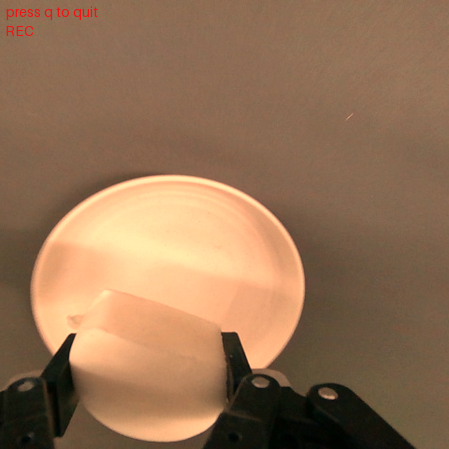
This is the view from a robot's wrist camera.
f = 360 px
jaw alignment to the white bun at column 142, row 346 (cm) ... 0.1 left; 2.5 up
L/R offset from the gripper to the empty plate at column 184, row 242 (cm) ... 1.6 right
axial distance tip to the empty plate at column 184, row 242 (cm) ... 11.1
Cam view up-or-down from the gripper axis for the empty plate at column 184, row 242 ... up
